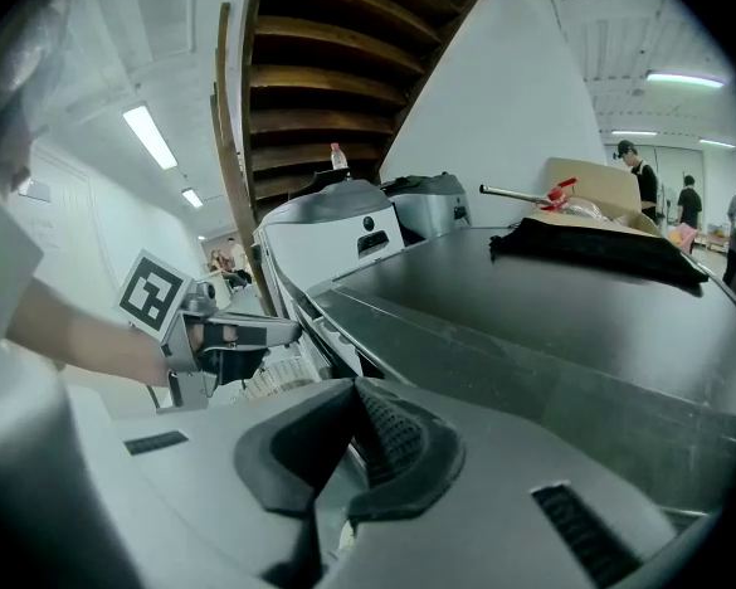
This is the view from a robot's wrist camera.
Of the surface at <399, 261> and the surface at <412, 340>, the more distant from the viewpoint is the surface at <399, 261>.
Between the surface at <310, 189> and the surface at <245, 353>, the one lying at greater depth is the surface at <310, 189>.
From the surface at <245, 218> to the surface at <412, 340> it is 1.633 meters.
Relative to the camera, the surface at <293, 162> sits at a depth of 1.144 meters.
